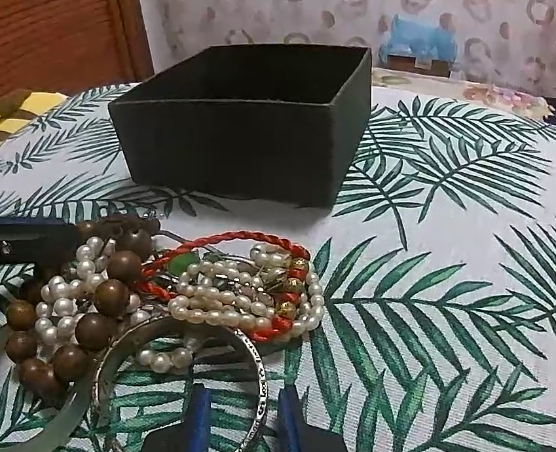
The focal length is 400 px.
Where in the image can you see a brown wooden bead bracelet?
(90,329)

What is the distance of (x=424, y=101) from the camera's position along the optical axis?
324mm

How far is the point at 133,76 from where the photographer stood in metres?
1.362

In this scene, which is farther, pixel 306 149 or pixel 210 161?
pixel 210 161

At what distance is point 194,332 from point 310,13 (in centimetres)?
215.7

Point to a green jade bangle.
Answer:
[18,434]

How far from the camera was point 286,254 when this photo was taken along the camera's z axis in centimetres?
16.2

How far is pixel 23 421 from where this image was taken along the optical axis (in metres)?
0.119

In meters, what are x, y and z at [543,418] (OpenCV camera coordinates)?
(0.097, 0.062, 0.108)

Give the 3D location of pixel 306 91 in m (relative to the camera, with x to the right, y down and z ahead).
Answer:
(0.023, -0.103, 0.295)

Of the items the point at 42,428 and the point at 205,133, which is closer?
the point at 42,428

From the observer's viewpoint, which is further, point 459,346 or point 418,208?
point 418,208

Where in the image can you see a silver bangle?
(253,428)

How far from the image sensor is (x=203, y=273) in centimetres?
15.2

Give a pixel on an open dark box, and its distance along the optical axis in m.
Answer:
(247,120), 0.190 m

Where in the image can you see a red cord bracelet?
(240, 241)

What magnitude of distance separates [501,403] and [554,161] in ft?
0.719

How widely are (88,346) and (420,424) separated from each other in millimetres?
116

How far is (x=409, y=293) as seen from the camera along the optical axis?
0.524ft

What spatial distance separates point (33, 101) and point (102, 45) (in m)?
0.621

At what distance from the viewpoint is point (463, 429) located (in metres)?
0.111

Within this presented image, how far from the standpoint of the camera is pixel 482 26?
66.16 inches
